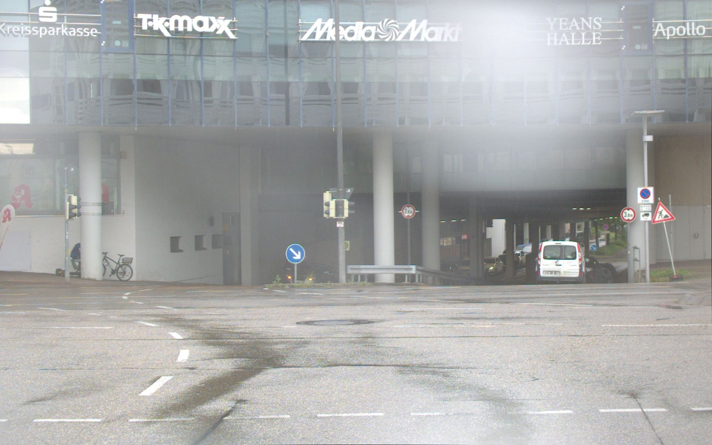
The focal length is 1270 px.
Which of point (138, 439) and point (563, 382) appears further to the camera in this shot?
point (563, 382)

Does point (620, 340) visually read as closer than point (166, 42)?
Yes

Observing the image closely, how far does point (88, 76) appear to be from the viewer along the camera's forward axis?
44.0 m

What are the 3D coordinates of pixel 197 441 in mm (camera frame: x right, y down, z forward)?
(-1060, 1510, 8641)

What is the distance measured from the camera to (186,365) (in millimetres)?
13723

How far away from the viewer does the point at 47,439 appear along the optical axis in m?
8.74

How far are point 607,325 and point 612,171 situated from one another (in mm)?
38535

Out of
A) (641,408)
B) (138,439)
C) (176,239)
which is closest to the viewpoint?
(138,439)

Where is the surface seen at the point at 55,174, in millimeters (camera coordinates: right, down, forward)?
(-11436, -1661, 48711)

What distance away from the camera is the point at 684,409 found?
9.72 metres

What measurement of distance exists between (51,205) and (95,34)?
8094 millimetres

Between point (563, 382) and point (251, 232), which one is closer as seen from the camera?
point (563, 382)

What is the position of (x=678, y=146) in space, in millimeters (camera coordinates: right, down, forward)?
(14066, -3089, 55035)

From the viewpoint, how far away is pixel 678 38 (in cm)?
4692

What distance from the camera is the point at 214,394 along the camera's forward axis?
11287 millimetres

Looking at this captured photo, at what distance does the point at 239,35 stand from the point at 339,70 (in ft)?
12.8

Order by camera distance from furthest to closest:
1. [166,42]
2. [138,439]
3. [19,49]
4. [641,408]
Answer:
[166,42]
[19,49]
[641,408]
[138,439]

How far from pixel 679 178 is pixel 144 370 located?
45.0 metres

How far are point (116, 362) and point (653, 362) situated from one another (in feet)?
18.8

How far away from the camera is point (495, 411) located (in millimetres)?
9783

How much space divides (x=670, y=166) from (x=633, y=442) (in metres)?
48.4

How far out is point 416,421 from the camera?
9368 millimetres

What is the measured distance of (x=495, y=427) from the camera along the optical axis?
30.0 feet
